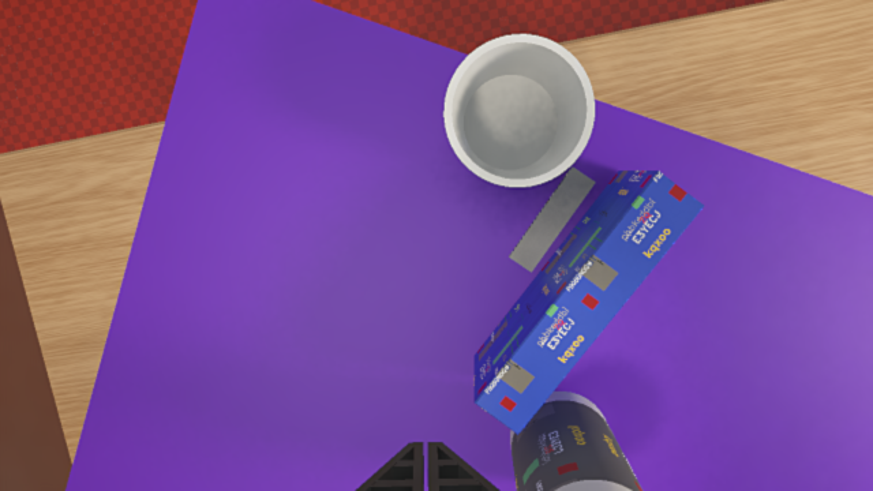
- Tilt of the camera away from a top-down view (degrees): 8
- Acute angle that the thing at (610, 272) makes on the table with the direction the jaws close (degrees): 53
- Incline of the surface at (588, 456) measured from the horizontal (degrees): 90
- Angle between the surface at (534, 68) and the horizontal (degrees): 84
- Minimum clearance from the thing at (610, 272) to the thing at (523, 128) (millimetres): 34
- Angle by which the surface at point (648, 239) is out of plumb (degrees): 90
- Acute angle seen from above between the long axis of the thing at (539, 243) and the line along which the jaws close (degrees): 56
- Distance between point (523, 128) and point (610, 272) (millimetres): 114
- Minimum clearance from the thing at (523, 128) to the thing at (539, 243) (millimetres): 14
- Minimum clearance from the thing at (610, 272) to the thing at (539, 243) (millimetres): 5
